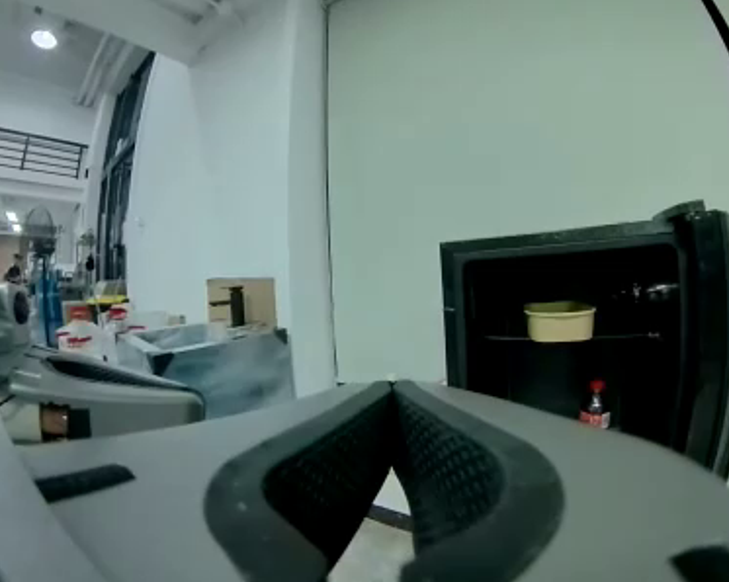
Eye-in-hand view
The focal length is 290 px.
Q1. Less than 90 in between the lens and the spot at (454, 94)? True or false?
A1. true

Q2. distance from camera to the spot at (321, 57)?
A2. 50.4 in

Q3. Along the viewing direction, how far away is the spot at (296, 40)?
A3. 45.5 in

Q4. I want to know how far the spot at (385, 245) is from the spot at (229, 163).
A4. 39.5 in

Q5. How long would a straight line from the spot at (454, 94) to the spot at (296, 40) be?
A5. 35.2 in

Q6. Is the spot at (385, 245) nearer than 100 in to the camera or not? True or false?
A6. true

